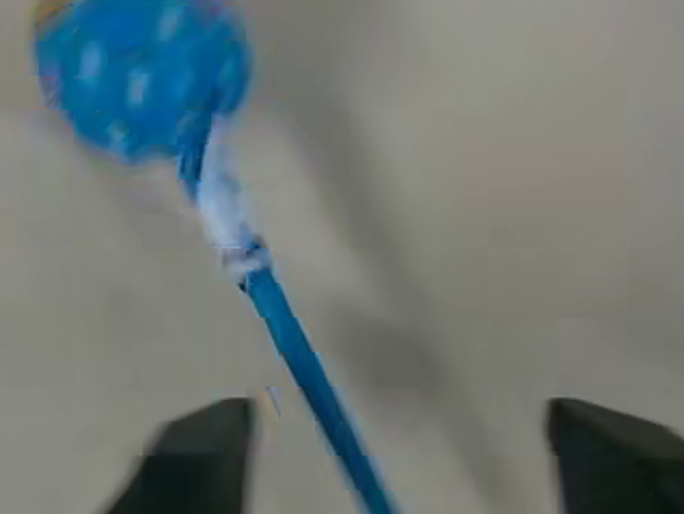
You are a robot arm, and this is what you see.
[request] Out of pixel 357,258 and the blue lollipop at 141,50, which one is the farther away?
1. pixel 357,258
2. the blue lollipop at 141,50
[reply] 1. pixel 357,258
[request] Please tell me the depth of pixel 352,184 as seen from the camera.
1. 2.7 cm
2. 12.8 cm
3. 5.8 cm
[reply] 2. 12.8 cm
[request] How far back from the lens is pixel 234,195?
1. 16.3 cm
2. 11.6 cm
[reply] 2. 11.6 cm
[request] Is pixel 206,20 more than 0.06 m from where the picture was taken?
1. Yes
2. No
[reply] 1. Yes
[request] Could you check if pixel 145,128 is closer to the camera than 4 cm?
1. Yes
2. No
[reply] 2. No
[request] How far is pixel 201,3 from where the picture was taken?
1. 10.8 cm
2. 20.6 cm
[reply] 1. 10.8 cm
